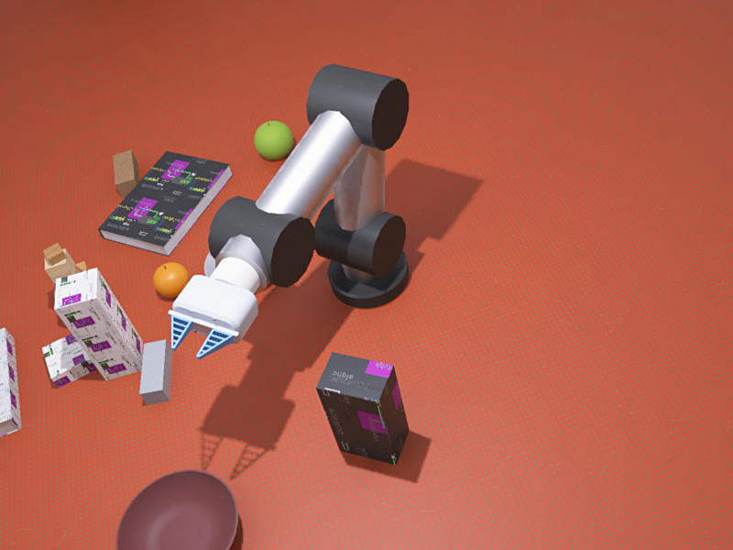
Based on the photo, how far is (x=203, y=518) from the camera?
3.839 ft

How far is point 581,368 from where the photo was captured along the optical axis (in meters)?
1.236

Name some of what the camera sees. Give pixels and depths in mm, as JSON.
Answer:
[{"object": "block", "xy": [156, 372], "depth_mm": 1324}, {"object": "book", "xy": [166, 203], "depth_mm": 1613}]

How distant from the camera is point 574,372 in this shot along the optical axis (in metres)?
1.234

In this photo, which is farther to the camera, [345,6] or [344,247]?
[345,6]

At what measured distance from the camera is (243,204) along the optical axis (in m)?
1.171

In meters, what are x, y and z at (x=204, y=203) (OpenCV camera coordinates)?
(-0.327, -0.145, 1.619)

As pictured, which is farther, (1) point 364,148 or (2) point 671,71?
(2) point 671,71

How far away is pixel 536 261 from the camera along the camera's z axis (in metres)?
1.392

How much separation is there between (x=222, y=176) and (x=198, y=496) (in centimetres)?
70.7

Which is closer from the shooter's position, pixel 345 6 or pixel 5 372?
pixel 5 372

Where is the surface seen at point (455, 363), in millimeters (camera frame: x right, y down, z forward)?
(143, 141, 1281)

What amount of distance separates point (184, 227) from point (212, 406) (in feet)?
1.396

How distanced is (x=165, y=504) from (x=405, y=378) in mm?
411

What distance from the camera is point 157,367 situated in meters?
1.331

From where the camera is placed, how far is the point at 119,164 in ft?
5.606

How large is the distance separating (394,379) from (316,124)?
1.286ft

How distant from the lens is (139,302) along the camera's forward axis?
148.3cm
